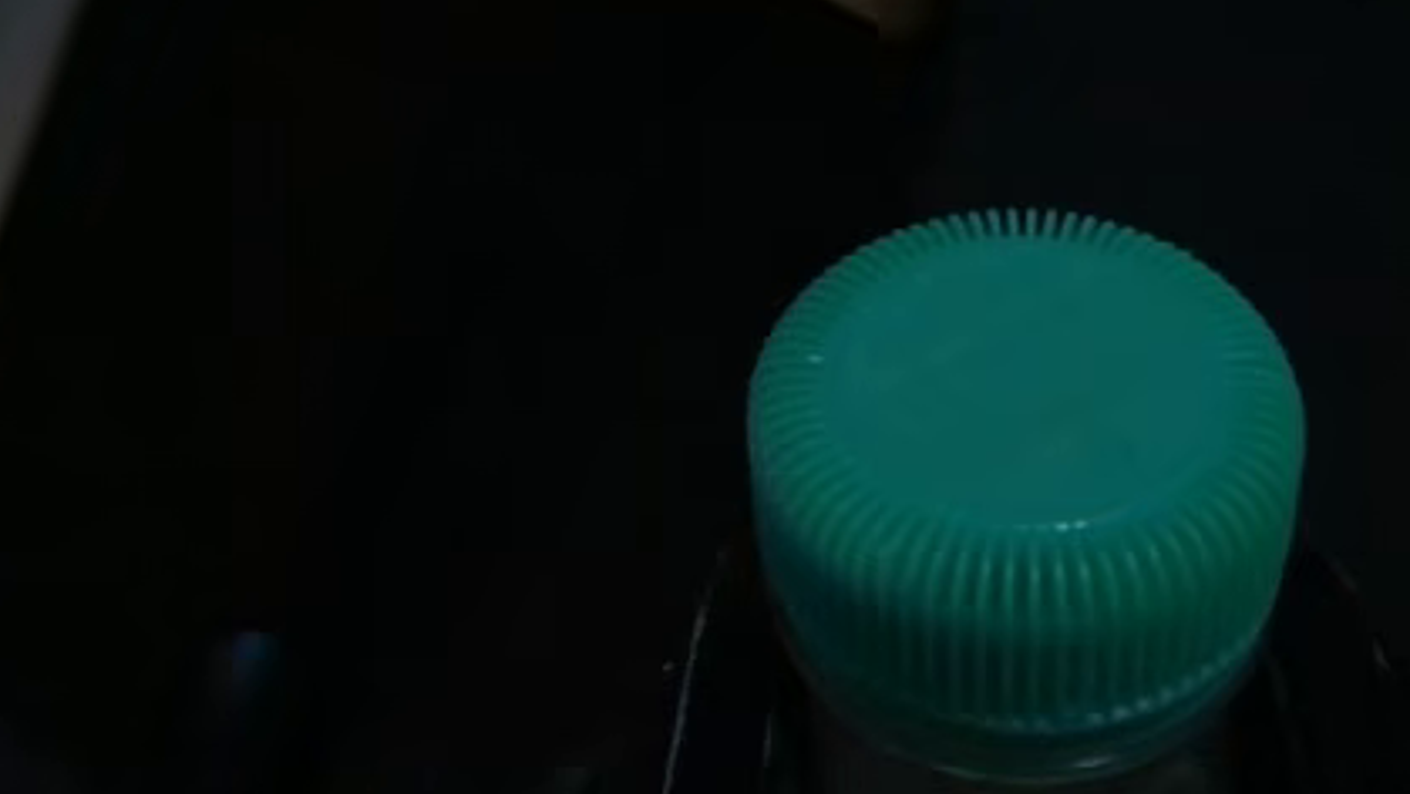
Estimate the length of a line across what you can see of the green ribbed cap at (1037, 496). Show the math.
Real size ≈ 2.8 cm
Endpoints: (755, 496), (1293, 496)
Size in pixels = 1293 − 755 = 538 px
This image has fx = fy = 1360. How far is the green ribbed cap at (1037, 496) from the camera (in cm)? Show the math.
Distance = focal length × real size / size in pixels = 1360 × 2.8 / 538 = 7.1 cm
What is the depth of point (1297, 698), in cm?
7.6
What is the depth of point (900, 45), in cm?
56.3
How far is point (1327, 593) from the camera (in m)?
0.082
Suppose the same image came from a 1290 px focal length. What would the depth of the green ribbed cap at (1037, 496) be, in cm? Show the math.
Distance = focal length × real size / size in pixels = 1290 × 2.8 / 538 = 6.7 cm
